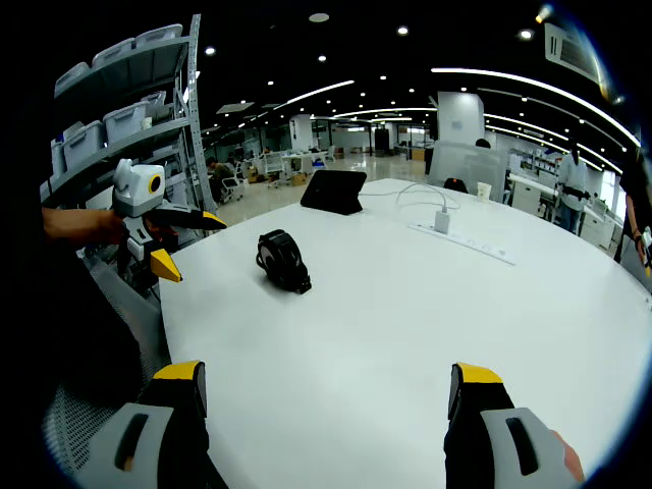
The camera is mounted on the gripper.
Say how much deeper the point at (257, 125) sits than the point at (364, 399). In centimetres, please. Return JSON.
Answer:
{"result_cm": 474}
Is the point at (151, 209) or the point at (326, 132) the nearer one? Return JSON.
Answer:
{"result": "point at (151, 209)"}
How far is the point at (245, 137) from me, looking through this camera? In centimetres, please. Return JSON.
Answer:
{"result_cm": 499}
